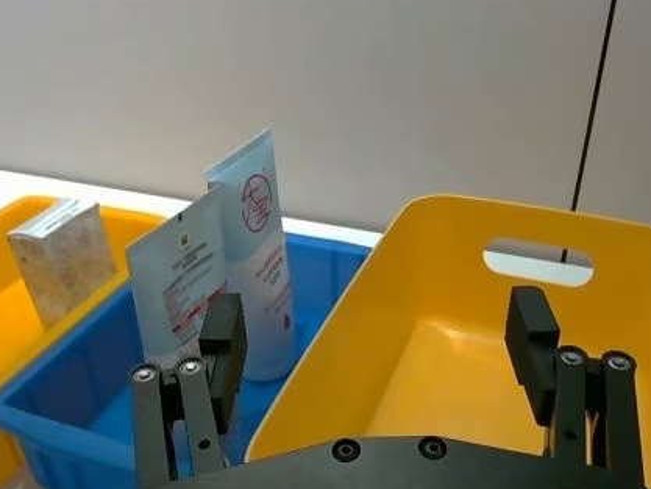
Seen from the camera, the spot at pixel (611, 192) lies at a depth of 0.52 m.
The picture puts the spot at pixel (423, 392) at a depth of 0.45 m.
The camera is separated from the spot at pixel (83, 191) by 0.73 m.
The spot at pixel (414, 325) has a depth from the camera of 0.50 m.
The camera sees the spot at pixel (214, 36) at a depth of 0.59 m.
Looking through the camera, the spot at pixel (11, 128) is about 0.76 m away.
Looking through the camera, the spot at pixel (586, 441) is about 0.14 m away.
